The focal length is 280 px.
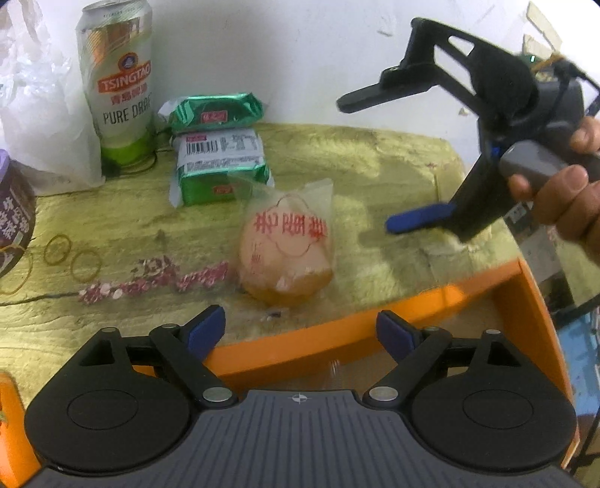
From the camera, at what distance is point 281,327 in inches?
7.87

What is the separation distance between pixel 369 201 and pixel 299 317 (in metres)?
0.15

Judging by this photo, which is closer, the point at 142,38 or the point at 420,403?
the point at 420,403

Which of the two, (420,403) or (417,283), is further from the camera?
(417,283)

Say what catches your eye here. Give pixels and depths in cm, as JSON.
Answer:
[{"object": "yellow-green bench", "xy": [375, 169], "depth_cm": 32.7}]

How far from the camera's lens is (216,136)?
0.24m

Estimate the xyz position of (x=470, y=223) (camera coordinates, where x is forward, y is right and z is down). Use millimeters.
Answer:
(184, 128, -18)

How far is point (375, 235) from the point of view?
0.27m

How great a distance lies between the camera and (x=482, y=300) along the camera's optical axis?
0.853 feet

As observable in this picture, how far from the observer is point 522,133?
0.374 feet

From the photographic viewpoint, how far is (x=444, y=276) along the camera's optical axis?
26.5 cm

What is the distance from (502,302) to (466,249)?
0.08 meters

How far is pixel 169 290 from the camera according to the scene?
192mm

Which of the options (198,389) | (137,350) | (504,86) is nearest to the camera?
(198,389)

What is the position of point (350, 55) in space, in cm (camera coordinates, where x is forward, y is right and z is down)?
(26.4, 5.7, -21.8)

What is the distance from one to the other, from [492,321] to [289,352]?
246 mm

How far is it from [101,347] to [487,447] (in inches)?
4.47

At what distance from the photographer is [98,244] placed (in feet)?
0.63
